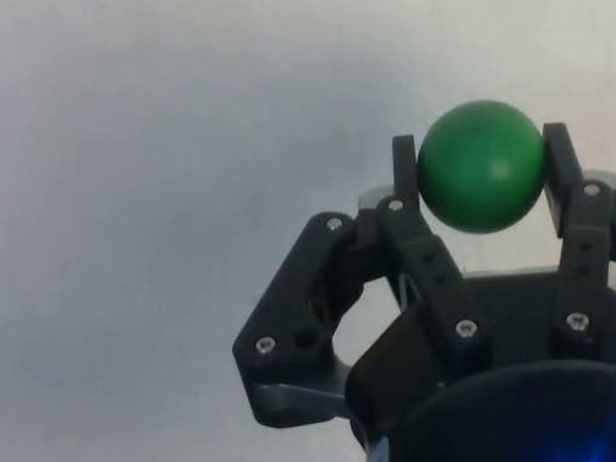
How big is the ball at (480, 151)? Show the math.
Actual size ≈ 3.6 cm
Edge pixels: (480, 100), (480, 232)
Apparent size = 232 - 100 = 132 px
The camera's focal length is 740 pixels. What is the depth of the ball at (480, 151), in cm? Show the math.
Depth = focal length * actual size / apparent size = 740 * 3.6 / 132 = 20.2 cm
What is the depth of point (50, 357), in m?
0.42
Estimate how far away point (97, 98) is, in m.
0.34
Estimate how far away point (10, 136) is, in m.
0.34
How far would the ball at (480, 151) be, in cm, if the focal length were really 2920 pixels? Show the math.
Depth = focal length * actual size / apparent size = 2920 * 3.6 / 132 = 79.6 cm
